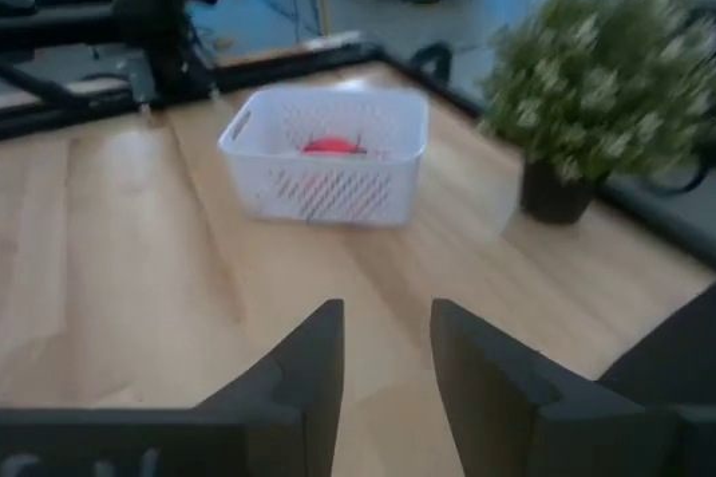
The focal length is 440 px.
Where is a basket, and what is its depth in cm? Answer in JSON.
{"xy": [331, 188], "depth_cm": 40.8}
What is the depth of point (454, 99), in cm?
63.8
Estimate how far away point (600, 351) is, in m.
0.325
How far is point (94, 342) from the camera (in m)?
0.342
